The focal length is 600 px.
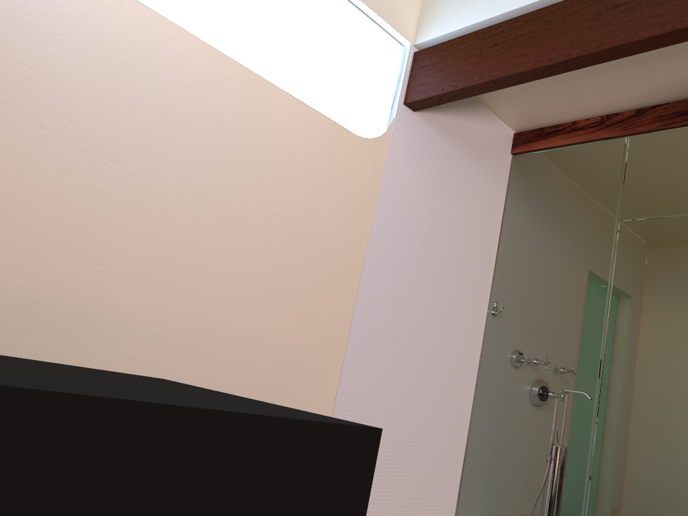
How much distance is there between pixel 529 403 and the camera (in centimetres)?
308

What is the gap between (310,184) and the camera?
2.46 m

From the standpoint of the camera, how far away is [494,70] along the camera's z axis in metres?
2.57

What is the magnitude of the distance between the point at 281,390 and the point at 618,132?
2.26m

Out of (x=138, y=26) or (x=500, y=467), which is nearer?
(x=138, y=26)

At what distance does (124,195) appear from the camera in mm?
1892

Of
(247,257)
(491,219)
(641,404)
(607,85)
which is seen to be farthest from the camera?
(491,219)

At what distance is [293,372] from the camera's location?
2.39 m

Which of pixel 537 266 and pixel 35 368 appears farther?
pixel 537 266

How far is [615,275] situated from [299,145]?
1.71 m

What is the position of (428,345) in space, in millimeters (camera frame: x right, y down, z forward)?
(427, 320, 3012)

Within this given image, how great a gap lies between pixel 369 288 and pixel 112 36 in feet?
4.67

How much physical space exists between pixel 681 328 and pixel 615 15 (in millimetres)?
1383

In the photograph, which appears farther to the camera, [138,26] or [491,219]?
[491,219]

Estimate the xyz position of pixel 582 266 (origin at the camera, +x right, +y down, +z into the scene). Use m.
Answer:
(1.24, -0.08, 3.09)

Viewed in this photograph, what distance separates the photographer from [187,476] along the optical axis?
2.64ft

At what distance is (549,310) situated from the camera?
3147 mm

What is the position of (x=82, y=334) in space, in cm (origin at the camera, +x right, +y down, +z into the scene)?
(-79, 16, 180)

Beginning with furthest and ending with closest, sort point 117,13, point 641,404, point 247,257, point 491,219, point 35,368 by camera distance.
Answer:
point 491,219 → point 641,404 → point 247,257 → point 117,13 → point 35,368

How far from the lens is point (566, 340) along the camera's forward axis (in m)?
3.03

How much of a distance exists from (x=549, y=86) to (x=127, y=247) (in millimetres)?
2328

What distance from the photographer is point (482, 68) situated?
2621mm

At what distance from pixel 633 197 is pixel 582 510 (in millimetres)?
1557
